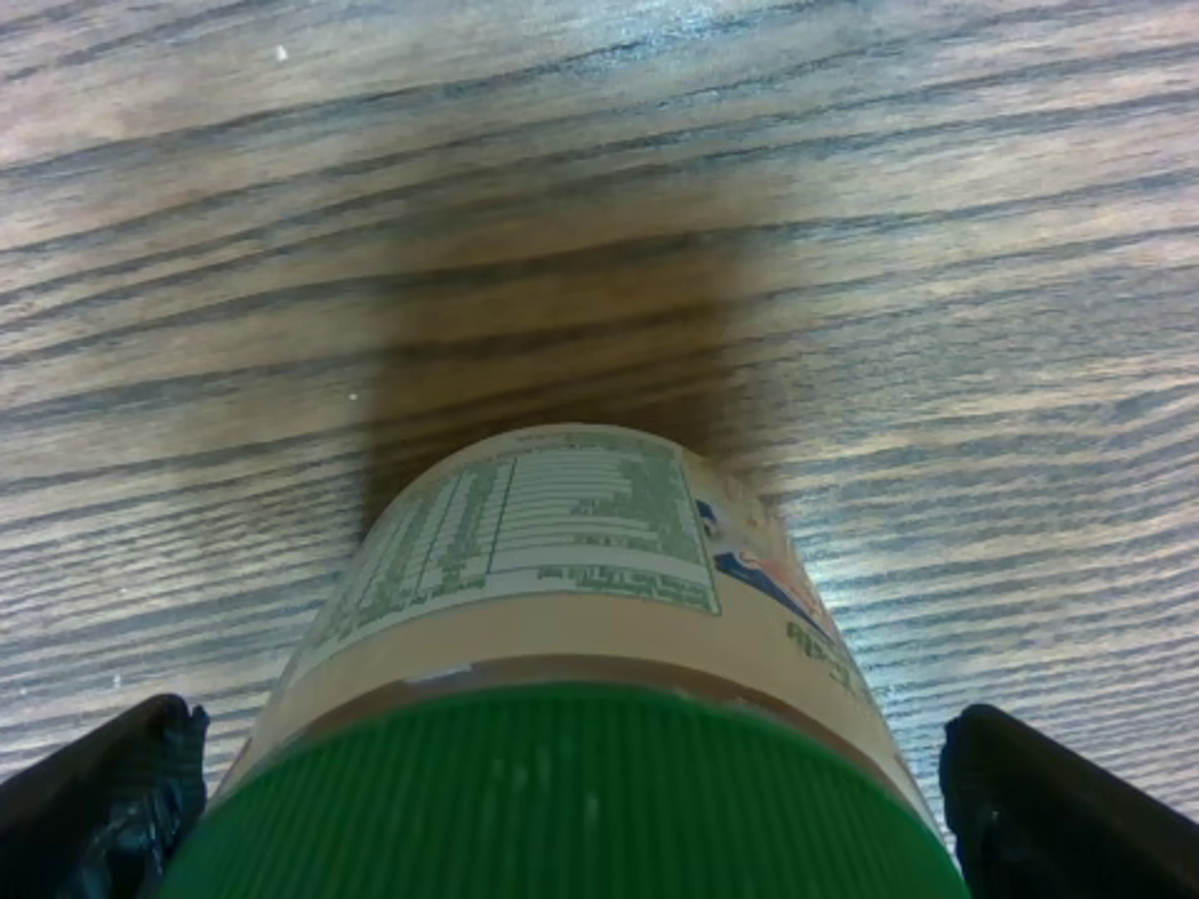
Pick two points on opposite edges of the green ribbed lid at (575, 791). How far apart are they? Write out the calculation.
True size ≈ 4.8 cm
Endpoints: (238, 791), (880, 791)
Size in the image = 880 − 238 = 642 px
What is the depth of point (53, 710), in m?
0.13
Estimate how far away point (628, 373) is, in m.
0.11
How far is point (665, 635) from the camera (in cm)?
6.6
